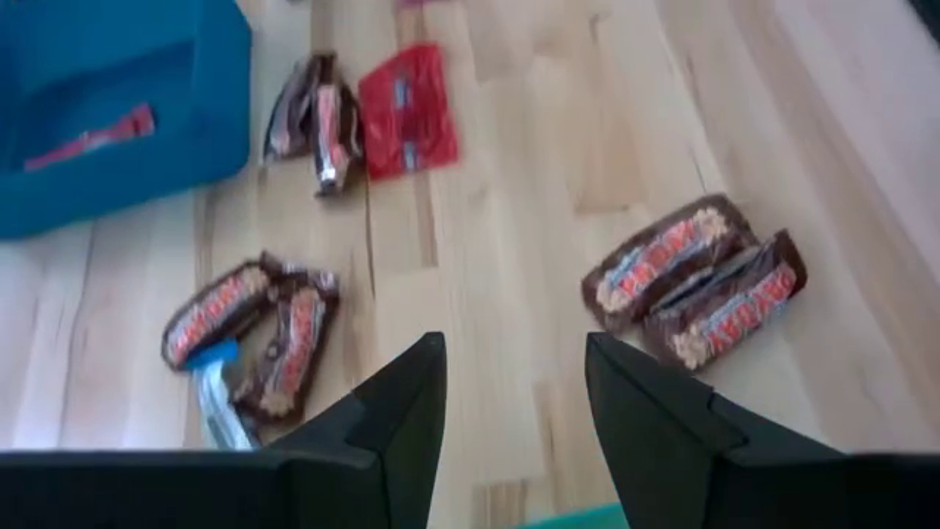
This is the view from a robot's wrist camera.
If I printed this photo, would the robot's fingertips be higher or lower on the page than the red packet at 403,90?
Lower
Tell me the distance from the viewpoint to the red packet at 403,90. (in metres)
0.342 meters
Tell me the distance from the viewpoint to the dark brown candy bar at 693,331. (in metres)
0.231 meters
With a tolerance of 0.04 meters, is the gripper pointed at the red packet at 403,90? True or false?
False
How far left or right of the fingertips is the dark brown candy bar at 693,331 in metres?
Right by 0.097 meters
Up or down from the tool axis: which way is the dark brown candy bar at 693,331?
Down
